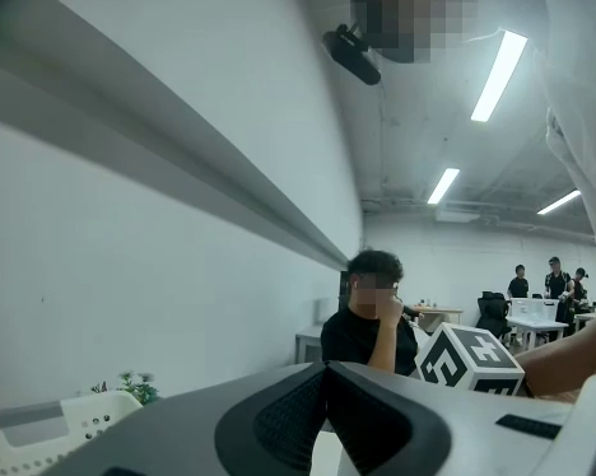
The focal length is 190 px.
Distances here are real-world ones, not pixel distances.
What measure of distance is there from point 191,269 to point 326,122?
1.564 metres

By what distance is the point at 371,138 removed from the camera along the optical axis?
259.3 cm

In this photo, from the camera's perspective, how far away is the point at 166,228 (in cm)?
51.6

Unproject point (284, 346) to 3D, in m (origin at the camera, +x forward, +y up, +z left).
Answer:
(1.099, -0.680, 0.100)

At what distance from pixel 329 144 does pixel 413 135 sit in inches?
68.21

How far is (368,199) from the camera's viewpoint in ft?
13.965

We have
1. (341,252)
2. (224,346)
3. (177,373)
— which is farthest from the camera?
(341,252)

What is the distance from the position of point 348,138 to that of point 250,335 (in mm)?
2841

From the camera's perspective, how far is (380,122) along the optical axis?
7.519 ft

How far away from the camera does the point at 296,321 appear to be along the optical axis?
128.0 centimetres

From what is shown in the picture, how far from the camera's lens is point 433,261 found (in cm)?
384.7

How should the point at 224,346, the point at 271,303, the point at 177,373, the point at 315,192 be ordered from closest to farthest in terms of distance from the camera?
the point at 177,373 < the point at 224,346 < the point at 271,303 < the point at 315,192

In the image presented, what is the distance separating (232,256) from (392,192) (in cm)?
405.0

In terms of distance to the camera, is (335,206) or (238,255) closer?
(238,255)

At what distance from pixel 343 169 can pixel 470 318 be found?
4.309m

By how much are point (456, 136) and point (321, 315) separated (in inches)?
123.73

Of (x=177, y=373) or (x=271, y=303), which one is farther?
(x=271, y=303)

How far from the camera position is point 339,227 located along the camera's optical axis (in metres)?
1.943

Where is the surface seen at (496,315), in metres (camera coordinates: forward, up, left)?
(1.012, -0.604, -1.632)

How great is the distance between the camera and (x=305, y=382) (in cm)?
7.8

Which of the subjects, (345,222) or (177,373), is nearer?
(177,373)

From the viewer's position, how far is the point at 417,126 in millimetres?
2224

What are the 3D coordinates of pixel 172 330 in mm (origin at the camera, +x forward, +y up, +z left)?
(492, -260, 381)
